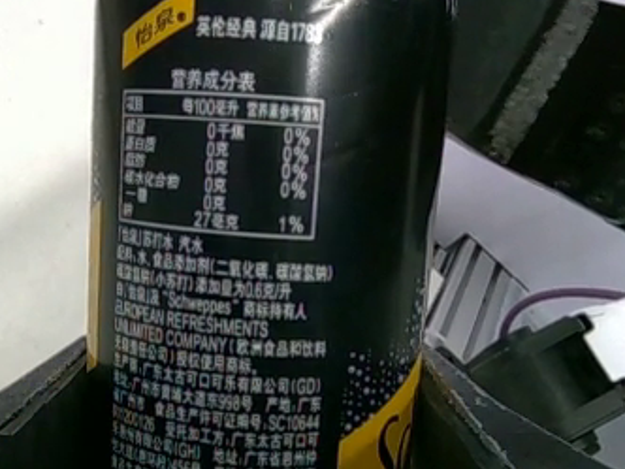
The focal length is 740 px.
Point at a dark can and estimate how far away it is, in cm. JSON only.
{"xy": [275, 25], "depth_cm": 9.7}
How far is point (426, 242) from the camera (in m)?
0.116
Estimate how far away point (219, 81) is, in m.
0.099
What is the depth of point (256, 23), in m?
0.098
